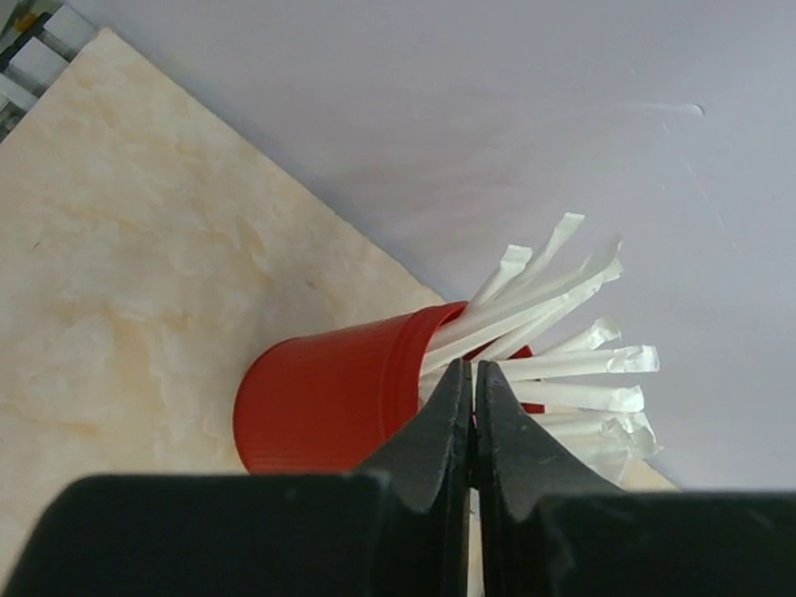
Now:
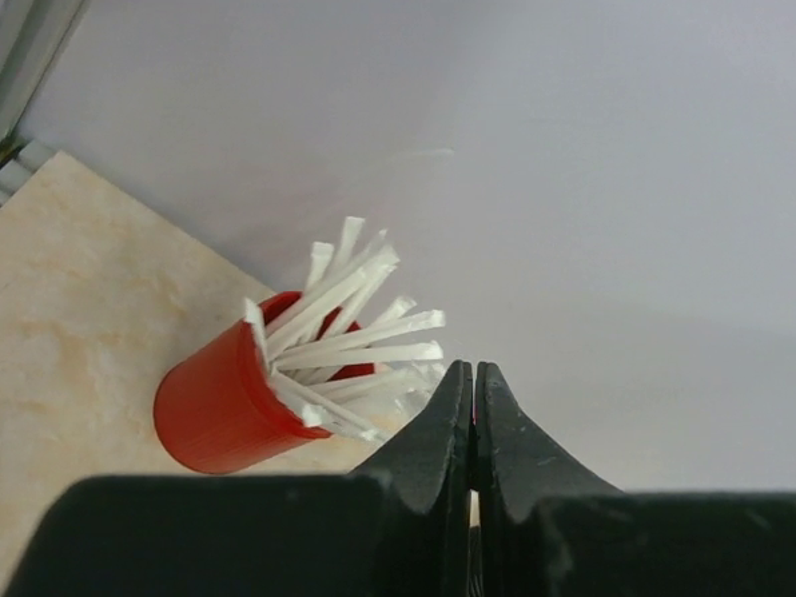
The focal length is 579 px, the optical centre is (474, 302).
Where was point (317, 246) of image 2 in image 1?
[511, 251]
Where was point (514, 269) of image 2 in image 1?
[707, 265]
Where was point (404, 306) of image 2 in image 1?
[603, 335]
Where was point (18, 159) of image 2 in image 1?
[43, 36]
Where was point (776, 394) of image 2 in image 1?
out of view
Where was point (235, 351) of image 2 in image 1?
[378, 394]
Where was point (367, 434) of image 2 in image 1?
hidden
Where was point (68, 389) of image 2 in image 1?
[126, 398]
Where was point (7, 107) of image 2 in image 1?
out of view
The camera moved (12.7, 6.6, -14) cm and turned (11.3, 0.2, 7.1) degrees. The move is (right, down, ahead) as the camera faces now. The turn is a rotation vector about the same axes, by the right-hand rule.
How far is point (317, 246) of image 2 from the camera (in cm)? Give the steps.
In image 1: (511, 251)
Lens distortion: small
Without the rotation = (511, 251) rotated by (-11.3, -0.2, -7.1) degrees = (510, 361)
Shift in x = 510 - 317 = 193 px
Pixels from centre = 510 - 474 = 36 px
Depth = (focal length * move right - pixels from centre * move ahead) / shift = (579 * 12.7 - 36 * (-14)) / 193 = (7353.3 - (-504)) / 193 = 7857.3 / 193 = 40.7 cm
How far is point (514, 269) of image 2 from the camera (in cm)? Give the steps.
In image 1: (707, 265)
Lens distortion: small
Without the rotation = (707, 265) rotated by (-11.3, -0.2, -7.1) degrees = (706, 351)
Shift in x = 706 - 514 = 192 px
Pixels from centre = 706 - 474 = 232 px
Depth = (focal length * move right - pixels from centre * move ahead) / shift = (579 * 12.7 - 232 * (-14)) / 192 = (7353.3 - (-3248)) / 192 = 10601.3 / 192 = 55.2 cm
